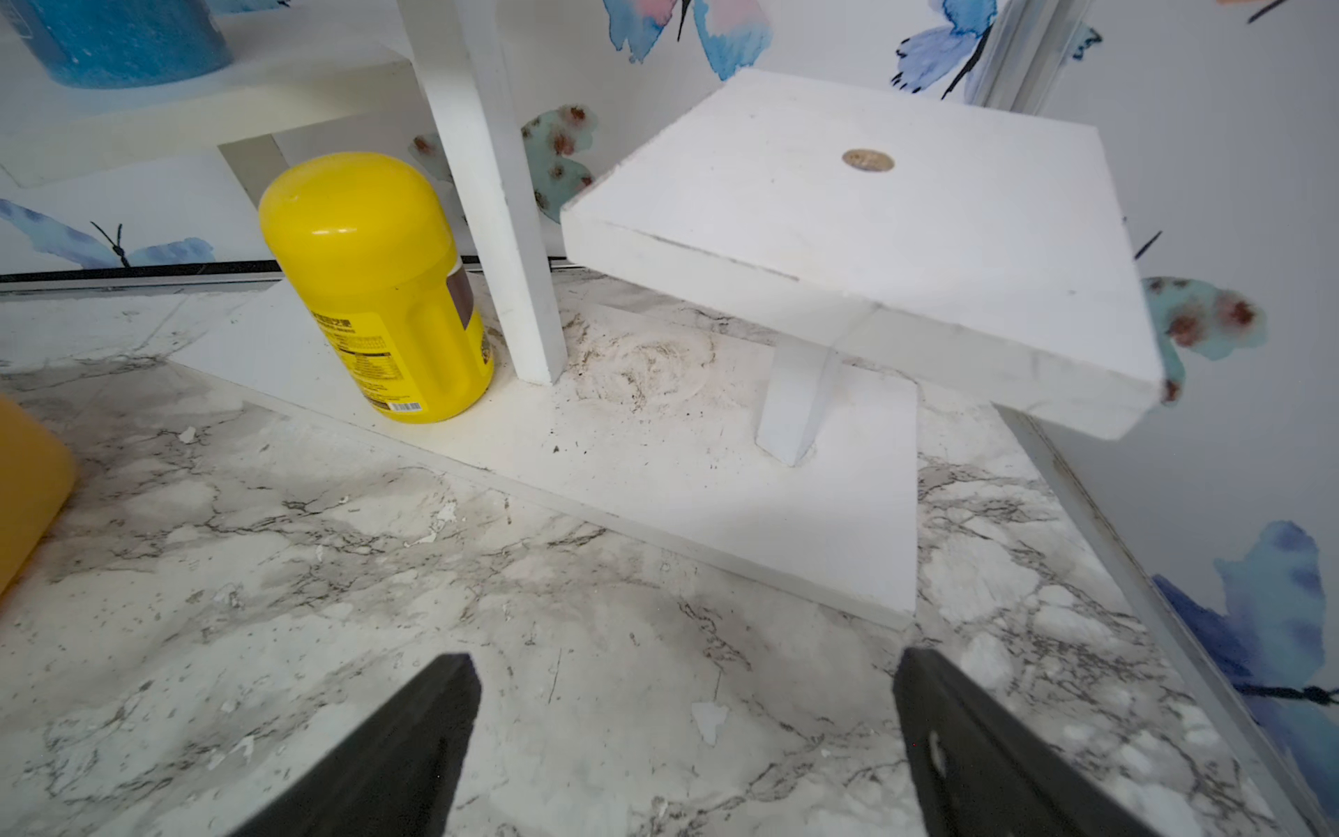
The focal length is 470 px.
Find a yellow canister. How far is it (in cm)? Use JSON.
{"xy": [356, 228], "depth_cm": 19.4}
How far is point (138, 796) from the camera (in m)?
0.177
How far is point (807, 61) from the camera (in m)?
0.347
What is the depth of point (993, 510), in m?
0.261
